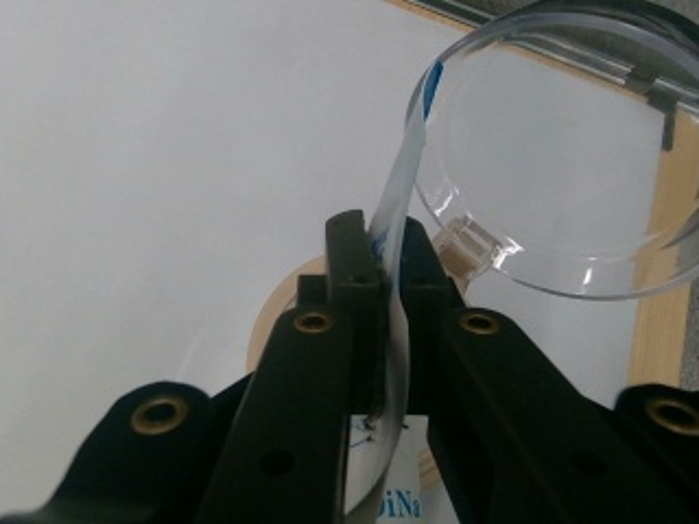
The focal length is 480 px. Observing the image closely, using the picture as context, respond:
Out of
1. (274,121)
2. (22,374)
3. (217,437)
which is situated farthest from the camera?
(274,121)

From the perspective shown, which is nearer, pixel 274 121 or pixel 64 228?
pixel 64 228

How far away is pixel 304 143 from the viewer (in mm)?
275

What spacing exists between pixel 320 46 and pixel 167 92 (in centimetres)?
9.7

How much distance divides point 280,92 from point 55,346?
0.183 m

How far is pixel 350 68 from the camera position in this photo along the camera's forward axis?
0.965ft

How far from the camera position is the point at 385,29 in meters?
0.306

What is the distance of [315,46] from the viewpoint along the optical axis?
0.295 meters

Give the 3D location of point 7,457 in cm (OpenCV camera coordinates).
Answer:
(-15.5, 8.9, 20.9)

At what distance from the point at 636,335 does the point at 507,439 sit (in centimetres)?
26.1

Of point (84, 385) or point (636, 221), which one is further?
point (636, 221)

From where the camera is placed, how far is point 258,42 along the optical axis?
28.9 centimetres

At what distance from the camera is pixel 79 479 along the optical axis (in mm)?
50

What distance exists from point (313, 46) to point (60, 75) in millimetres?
148

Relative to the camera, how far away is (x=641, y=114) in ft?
1.028

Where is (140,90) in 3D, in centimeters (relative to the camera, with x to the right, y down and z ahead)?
(-12.0, -9.9, 26.9)

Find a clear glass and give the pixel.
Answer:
(584, 153)

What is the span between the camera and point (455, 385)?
0.236 feet
